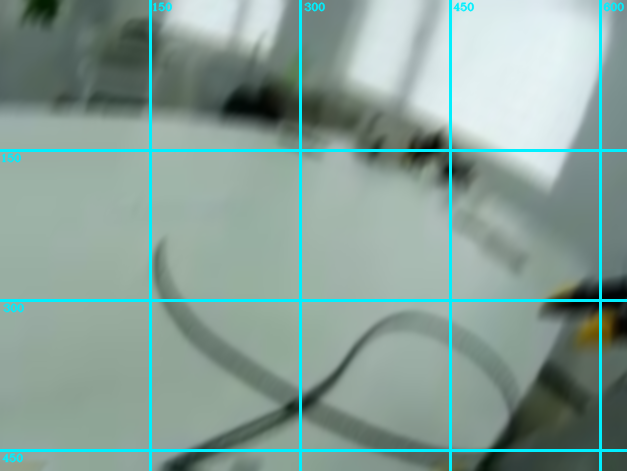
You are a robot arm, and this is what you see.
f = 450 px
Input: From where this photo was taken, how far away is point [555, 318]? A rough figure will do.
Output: The range from the camera to point [555, 318] is 3 feet.
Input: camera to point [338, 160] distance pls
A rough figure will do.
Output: Point [338, 160] lies at roughly 5 feet from the camera.
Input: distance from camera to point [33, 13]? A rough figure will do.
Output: In camera coordinates, point [33, 13] has a depth of 9 feet.
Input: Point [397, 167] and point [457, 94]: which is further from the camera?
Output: Between point [397, 167] and point [457, 94], the greater distance from the camera belongs to point [457, 94].
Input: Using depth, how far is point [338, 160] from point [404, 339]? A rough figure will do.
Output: Measured point to point, point [338, 160] and point [404, 339] are 3 feet apart.
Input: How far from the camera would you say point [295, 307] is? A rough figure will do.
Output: Point [295, 307] is at a depth of 2 feet.
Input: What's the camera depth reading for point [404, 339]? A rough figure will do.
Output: Point [404, 339] is at a depth of 2 feet.
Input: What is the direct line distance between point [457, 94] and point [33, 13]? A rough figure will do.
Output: From point [457, 94] to point [33, 13] it is 10 feet.
